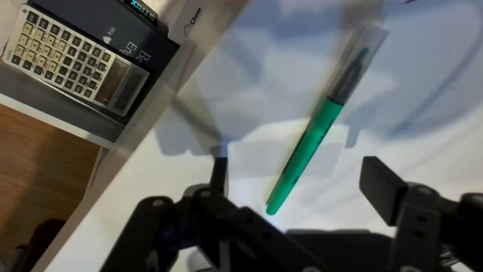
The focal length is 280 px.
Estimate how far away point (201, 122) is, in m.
0.151
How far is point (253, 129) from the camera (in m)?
0.160
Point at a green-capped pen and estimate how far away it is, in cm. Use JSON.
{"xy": [337, 97], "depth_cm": 15.1}
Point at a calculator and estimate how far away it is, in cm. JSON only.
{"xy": [49, 51], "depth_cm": 30.1}
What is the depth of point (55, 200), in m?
1.071
